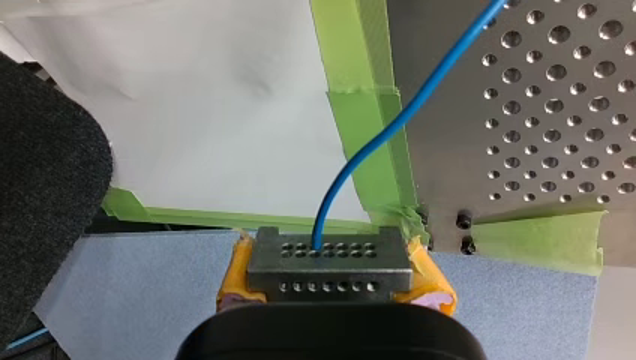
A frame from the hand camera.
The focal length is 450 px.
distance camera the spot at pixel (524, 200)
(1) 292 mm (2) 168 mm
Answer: 1
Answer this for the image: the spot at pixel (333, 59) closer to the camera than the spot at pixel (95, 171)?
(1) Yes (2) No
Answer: 1
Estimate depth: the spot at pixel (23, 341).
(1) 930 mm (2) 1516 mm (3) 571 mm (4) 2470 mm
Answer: 3
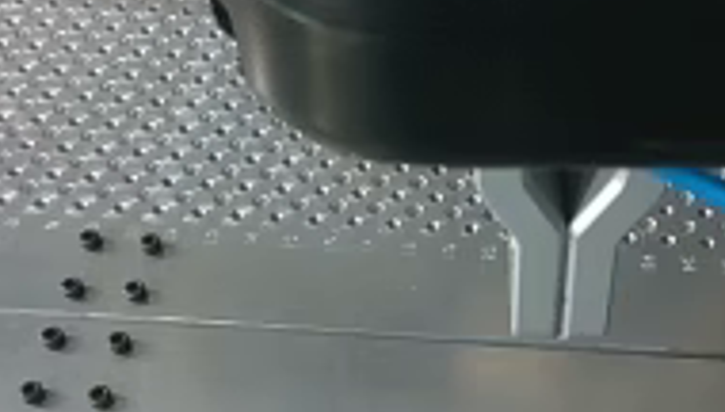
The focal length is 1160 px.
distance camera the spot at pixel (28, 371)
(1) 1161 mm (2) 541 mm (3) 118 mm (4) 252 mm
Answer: 2
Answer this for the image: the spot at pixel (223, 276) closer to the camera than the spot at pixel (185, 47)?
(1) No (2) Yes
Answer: 2
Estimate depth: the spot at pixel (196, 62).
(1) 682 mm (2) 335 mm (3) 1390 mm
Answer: 1
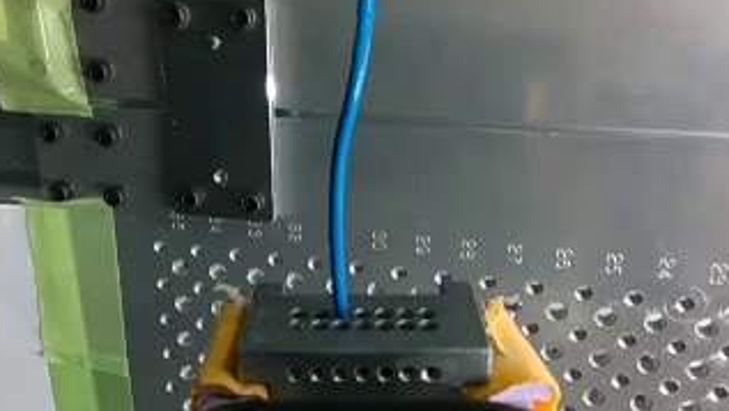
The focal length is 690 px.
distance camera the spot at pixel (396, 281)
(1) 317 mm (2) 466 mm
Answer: 1
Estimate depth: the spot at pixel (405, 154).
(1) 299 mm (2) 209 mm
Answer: 1
